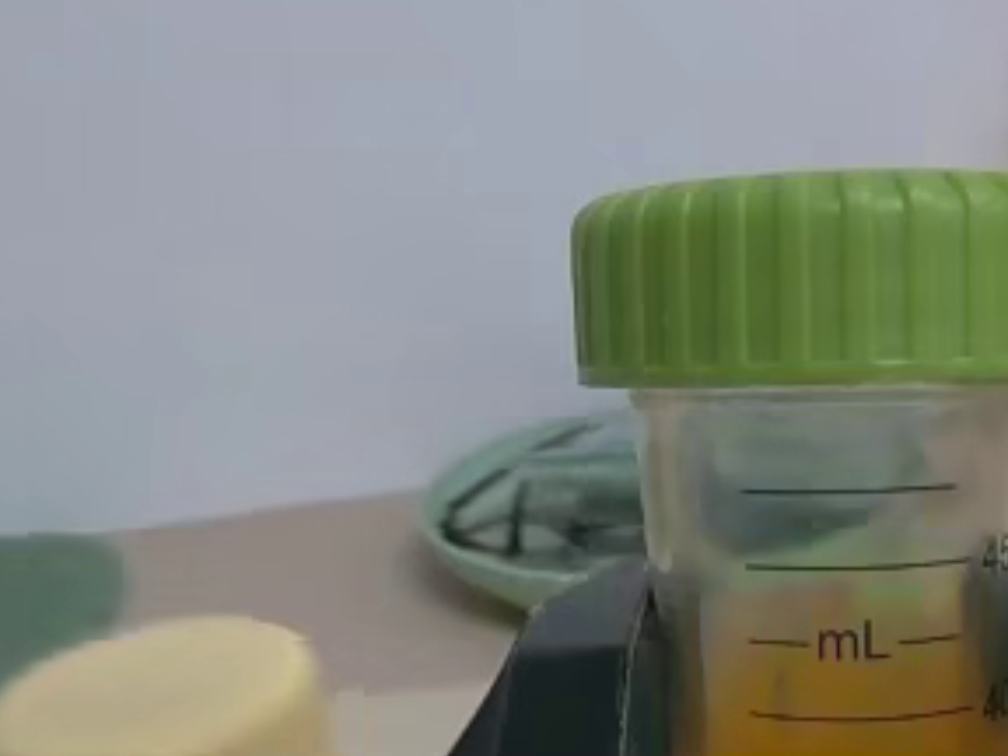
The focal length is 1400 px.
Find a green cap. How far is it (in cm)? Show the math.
Position in the image: (866, 278)
Edges: (832, 172), (837, 382)
Size in the image = sqrt((837 - 832)^2 + (382 - 172)^2) = 210 px
Physical size: about 1.2 cm
Depth = focal length * physical size / size in the image = 1400 * 1.2 / 210 = 8.0 cm
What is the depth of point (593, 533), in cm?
46.1
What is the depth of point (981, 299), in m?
0.080
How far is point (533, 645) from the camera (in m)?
0.085
